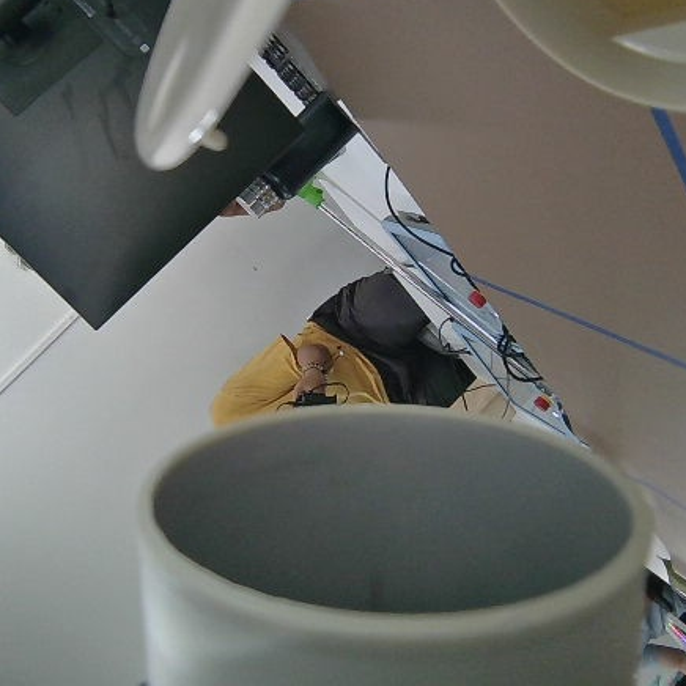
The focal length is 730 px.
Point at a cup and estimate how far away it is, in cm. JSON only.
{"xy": [368, 545], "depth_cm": 15.7}
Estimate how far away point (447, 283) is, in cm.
127.0
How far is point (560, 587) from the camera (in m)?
0.13
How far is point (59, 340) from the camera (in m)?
2.63
